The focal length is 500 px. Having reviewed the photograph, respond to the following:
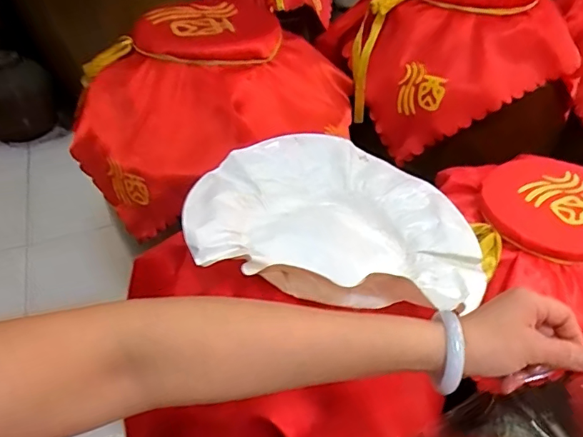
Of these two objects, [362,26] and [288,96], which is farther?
[362,26]

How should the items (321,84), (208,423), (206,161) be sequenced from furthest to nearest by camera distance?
(321,84)
(206,161)
(208,423)

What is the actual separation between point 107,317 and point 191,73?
0.476 meters

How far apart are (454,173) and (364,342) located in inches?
19.22

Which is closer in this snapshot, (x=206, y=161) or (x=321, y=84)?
(x=206, y=161)

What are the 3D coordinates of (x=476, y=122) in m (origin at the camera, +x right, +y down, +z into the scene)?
(0.282, -0.147, 0.750)

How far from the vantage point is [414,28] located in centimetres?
77.8

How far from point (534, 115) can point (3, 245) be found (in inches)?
48.24

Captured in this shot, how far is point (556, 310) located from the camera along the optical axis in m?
0.361

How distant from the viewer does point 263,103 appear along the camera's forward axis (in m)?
0.719

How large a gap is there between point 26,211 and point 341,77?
3.031ft

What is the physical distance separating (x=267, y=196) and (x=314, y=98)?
0.698 feet

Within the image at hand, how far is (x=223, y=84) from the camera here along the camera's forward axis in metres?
0.694

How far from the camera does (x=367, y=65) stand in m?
0.820

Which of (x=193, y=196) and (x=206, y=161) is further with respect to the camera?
(x=206, y=161)

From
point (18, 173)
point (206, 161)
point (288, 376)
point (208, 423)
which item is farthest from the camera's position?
point (18, 173)

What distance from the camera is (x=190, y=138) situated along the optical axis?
0.691 metres

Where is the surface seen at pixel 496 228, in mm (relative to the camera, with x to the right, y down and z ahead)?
(269, 14, 639)

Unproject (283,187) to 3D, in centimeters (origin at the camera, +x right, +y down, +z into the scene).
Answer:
(-0.9, -4.1, 66.2)

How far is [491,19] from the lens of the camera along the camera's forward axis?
744mm

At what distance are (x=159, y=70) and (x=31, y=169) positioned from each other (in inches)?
33.97

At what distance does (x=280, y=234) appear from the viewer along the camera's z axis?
615 mm

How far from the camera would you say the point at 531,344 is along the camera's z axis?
342mm
